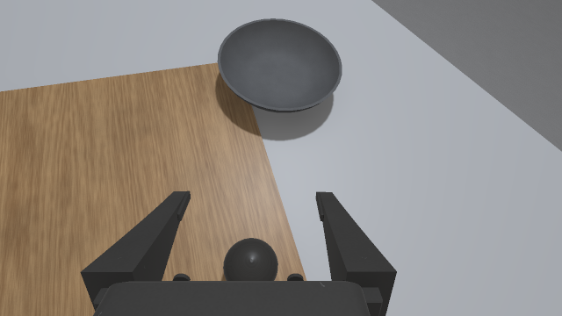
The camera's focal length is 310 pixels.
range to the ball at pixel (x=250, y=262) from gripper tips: 0.09 metres
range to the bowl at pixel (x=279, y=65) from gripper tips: 0.25 metres
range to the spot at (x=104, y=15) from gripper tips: 0.37 metres
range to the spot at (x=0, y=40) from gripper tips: 0.39 metres
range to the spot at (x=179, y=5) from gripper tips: 0.36 metres
